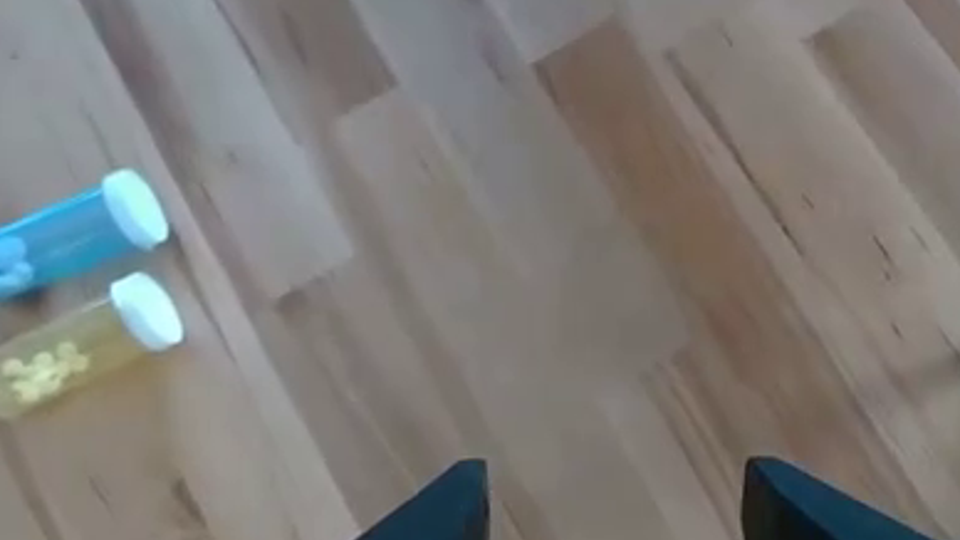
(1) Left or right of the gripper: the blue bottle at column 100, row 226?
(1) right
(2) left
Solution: (2) left
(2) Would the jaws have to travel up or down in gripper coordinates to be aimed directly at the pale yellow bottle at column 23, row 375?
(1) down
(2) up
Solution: (1) down
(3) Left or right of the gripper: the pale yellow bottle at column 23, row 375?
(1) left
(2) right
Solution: (1) left
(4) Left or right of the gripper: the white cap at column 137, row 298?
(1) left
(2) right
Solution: (1) left
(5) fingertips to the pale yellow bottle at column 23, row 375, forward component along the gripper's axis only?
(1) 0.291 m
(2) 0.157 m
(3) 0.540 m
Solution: (2) 0.157 m
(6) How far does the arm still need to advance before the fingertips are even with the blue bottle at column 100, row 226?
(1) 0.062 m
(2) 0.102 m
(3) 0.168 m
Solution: (3) 0.168 m
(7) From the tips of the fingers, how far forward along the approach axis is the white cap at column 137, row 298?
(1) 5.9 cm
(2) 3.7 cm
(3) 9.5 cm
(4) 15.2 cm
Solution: (4) 15.2 cm
